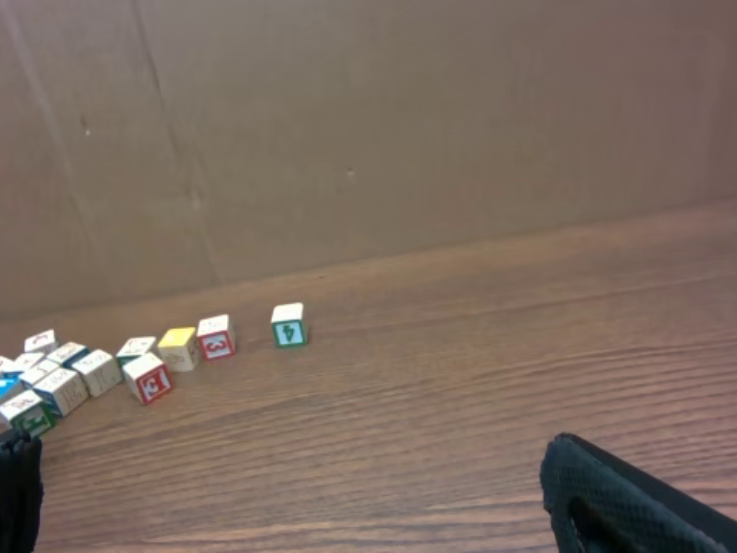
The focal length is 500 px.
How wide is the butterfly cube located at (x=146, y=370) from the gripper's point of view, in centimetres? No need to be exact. About 3 centimetres
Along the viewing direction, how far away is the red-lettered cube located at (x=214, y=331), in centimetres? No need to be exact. About 48 centimetres
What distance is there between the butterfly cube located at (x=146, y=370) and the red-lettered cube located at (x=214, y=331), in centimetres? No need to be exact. About 7 centimetres
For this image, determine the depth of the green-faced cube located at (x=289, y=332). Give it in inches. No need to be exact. About 19 inches
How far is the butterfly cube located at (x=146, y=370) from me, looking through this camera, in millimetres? About 438 millimetres
